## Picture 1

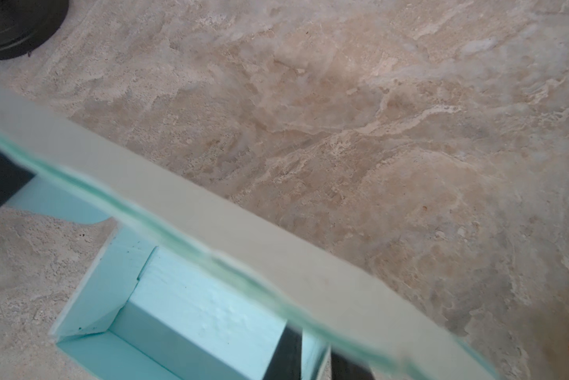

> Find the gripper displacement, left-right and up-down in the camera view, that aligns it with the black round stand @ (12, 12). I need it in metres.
Left by 0.323 metres / up by 0.111 metres
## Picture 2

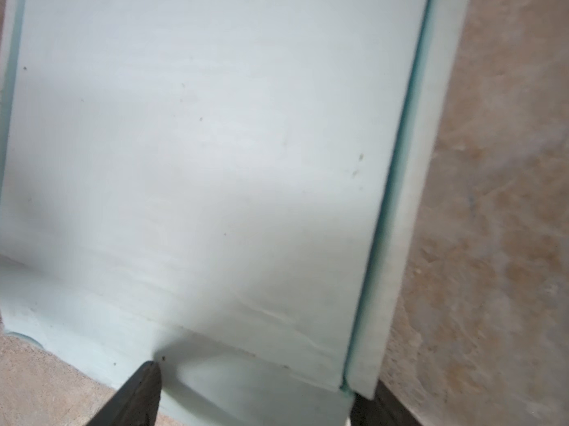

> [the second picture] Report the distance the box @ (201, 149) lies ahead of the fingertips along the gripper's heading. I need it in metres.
0.024 metres
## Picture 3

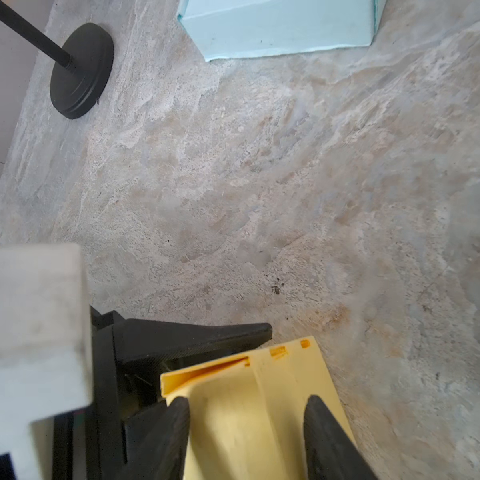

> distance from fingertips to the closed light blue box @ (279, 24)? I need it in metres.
0.234 metres
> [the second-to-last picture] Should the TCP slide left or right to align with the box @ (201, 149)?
Left
